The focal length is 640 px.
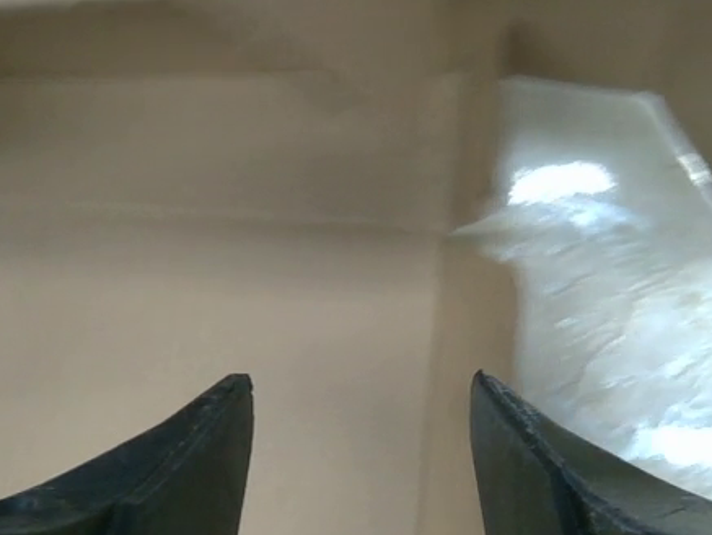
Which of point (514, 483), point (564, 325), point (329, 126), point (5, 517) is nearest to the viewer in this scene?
point (5, 517)

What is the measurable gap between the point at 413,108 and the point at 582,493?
0.616 feet

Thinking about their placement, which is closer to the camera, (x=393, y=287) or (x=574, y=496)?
(x=574, y=496)

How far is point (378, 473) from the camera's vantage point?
0.24 m

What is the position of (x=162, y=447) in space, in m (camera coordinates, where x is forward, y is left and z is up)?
(0.097, 0.030, -0.028)

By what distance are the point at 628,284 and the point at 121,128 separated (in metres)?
0.22

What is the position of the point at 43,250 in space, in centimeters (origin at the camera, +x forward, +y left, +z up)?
(29.1, 14.1, 0.8)

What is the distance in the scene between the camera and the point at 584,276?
9.00 inches

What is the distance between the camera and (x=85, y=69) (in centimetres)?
27.4

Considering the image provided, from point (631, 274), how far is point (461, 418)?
0.08 meters

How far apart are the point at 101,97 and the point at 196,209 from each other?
69mm

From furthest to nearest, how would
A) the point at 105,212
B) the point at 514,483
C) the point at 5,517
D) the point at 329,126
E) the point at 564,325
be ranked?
the point at 105,212
the point at 329,126
the point at 564,325
the point at 514,483
the point at 5,517

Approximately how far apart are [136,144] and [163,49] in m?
0.05

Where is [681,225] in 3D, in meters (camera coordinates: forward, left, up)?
(0.220, -0.113, 0.014)

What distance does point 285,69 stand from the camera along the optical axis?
260 millimetres

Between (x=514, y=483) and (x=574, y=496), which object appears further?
(x=514, y=483)

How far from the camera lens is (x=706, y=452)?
21.5 cm

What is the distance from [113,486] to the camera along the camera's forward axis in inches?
3.20

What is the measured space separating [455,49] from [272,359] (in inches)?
5.42

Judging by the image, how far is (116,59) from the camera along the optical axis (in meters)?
0.26

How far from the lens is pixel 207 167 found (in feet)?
0.88

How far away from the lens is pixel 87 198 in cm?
28.6
